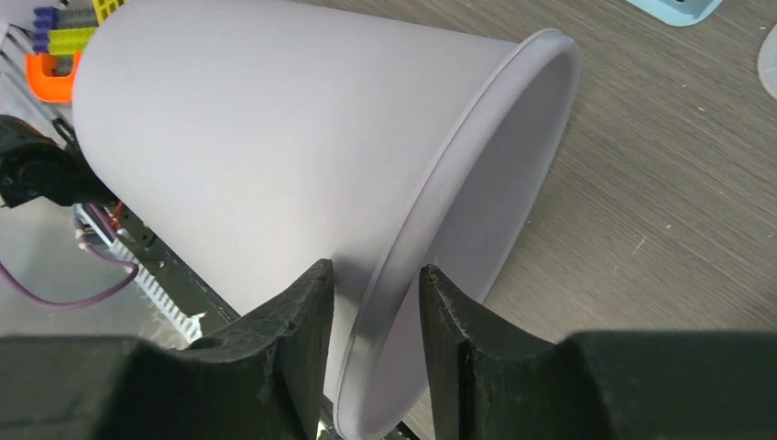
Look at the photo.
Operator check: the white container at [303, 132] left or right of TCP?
left
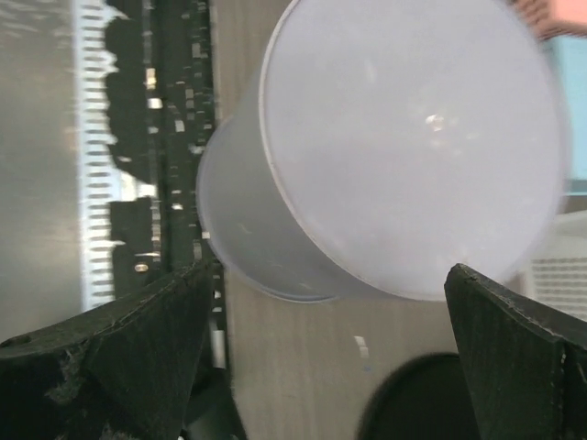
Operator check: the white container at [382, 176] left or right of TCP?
right
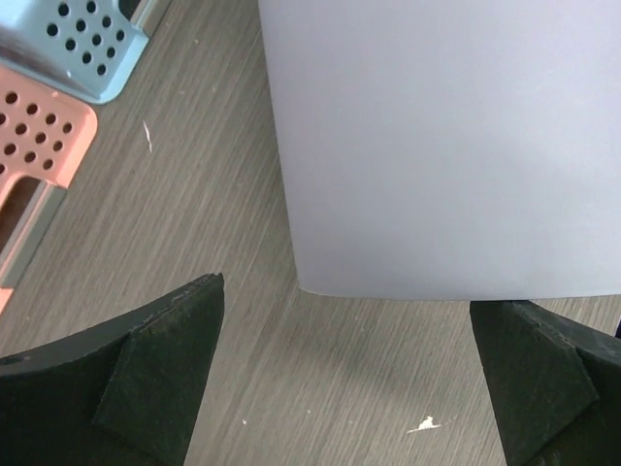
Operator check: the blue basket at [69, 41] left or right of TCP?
left
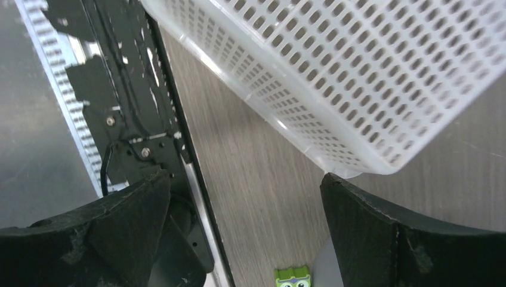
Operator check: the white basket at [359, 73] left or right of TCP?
right
